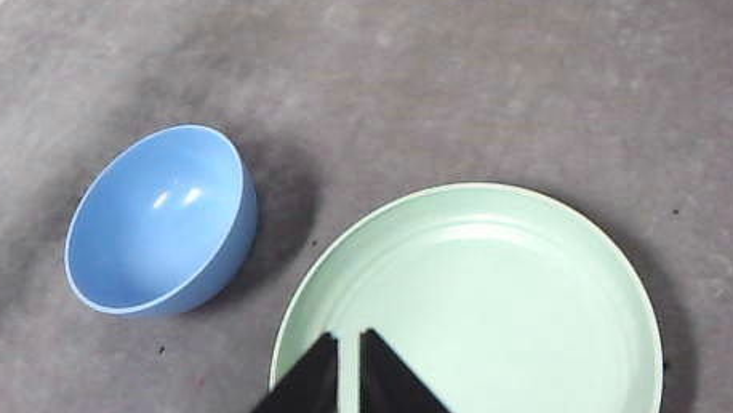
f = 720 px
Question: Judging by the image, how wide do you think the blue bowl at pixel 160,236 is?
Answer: 0.133 metres.

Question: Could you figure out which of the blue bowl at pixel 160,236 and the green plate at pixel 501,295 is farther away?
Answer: The blue bowl.

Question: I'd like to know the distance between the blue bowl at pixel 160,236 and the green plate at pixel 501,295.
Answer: 0.247 metres.

